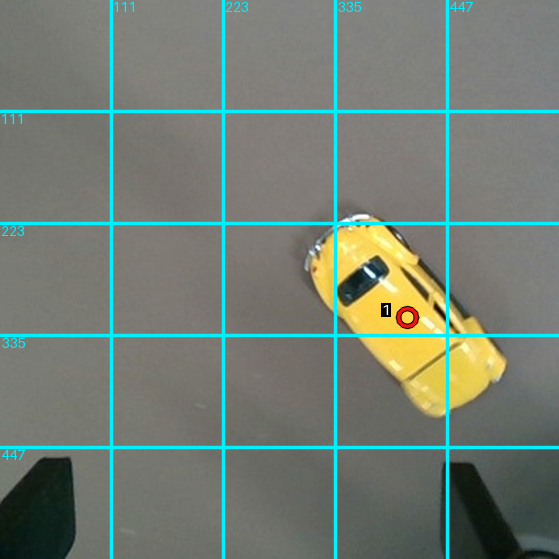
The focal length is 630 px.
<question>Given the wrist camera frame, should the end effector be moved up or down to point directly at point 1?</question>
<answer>up</answer>
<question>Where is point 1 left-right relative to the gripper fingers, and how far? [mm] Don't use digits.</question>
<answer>right: fifty-five millimetres</answer>
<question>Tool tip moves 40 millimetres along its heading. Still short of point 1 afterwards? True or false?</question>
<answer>true</answer>
